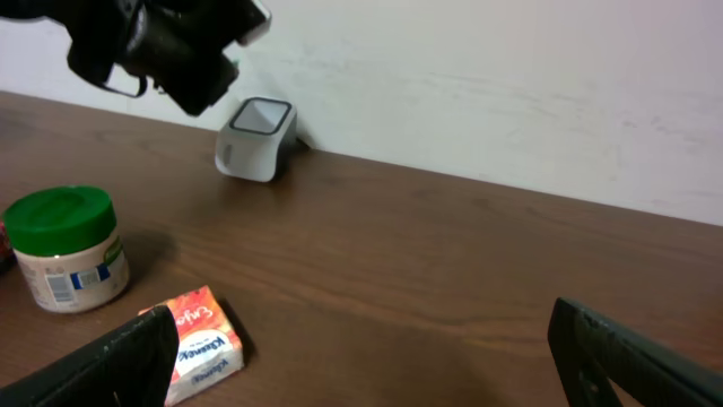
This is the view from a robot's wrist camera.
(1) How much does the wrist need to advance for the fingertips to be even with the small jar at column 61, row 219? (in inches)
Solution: 6.1 inches
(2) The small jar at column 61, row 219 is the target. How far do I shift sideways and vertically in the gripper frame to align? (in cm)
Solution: 21.1 centimetres to the left; 4.7 centimetres down
